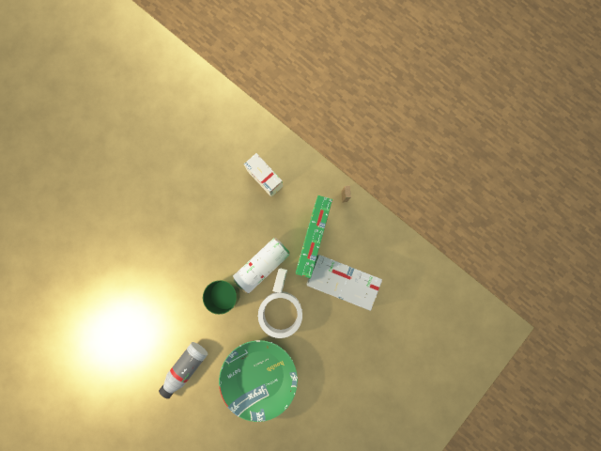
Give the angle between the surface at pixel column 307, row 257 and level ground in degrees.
0
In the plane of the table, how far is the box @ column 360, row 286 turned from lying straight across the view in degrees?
21
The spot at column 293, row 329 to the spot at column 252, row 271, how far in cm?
16
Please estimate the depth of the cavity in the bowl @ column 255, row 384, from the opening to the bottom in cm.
4
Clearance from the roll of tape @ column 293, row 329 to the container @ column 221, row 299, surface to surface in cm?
5
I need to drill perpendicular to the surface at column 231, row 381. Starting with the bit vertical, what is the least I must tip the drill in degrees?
40
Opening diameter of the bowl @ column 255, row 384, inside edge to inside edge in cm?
17
